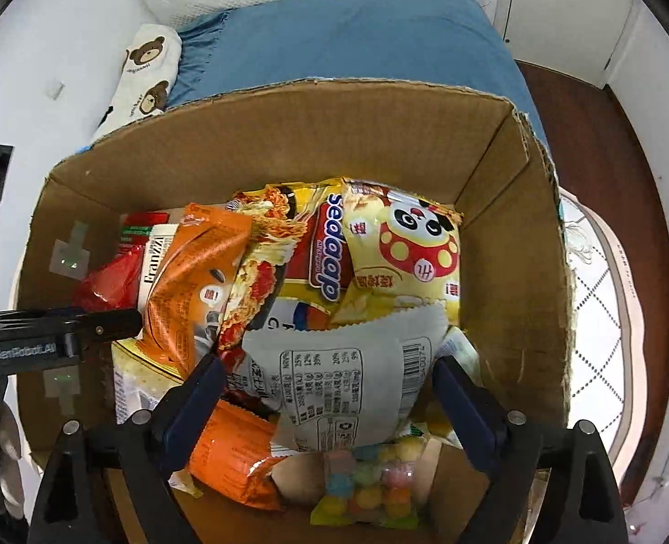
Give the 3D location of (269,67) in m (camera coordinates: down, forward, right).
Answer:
(-0.585, 0.635, -0.179)

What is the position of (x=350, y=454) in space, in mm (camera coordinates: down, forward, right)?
(101, 133, 10)

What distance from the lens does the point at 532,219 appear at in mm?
89

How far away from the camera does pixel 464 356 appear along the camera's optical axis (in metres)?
0.131

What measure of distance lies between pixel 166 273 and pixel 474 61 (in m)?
0.806

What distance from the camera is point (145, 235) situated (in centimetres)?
19.0

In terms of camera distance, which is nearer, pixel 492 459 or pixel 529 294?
pixel 492 459

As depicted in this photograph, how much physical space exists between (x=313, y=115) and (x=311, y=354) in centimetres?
10.0

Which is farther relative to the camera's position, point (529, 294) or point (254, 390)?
point (254, 390)

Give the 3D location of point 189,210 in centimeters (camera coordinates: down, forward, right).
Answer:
(-3.8, 15.3, -8.8)

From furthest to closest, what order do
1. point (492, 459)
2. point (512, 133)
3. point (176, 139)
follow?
point (176, 139) → point (512, 133) → point (492, 459)

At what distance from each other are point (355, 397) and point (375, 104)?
118mm

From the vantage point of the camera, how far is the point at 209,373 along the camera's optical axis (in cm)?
9.2

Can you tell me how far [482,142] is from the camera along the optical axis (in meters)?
0.112

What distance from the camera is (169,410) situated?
6.8 cm

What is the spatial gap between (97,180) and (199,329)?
150 mm

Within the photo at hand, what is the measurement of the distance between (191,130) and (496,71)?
2.505 ft

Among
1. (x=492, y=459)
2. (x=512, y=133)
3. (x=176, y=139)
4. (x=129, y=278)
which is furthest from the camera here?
(x=129, y=278)

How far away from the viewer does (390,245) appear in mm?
139

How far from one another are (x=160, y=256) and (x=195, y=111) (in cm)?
10.2

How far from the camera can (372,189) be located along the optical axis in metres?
0.152

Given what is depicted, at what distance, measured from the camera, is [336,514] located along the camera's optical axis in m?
0.127

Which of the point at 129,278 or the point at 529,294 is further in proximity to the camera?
the point at 129,278
